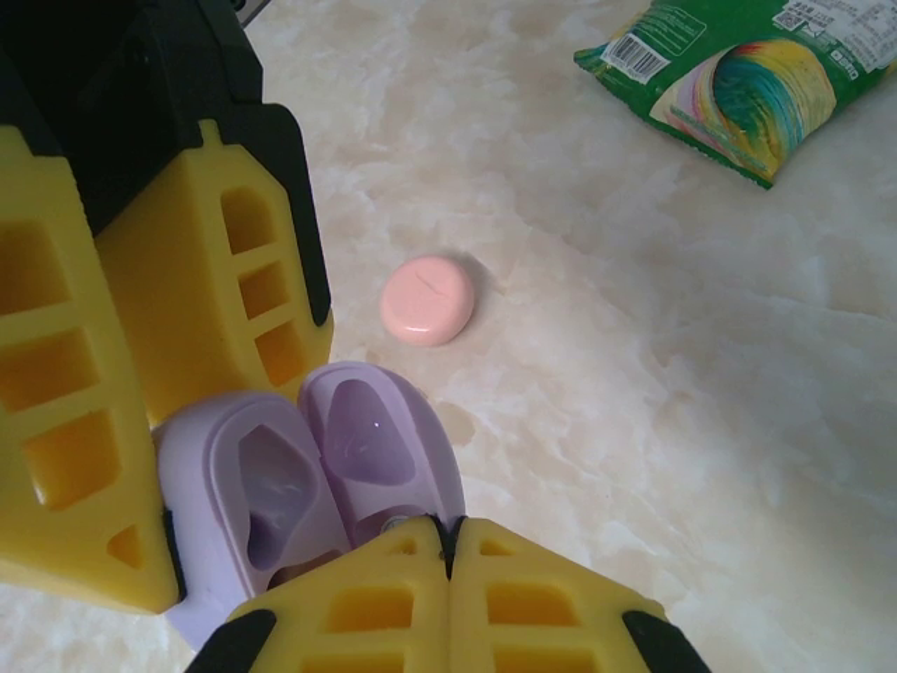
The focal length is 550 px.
Input: In the picture, is moving to the green snack packet at 743,84 from the centre a move away from or towards the left edge? Format: JSON
Output: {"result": "away from"}
Input: If the robot grabbed at the view's centre and missed the green snack packet at 743,84, on which side of the green snack packet at 743,84 did that attempt land, right or left? Format: JSON
Output: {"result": "left"}
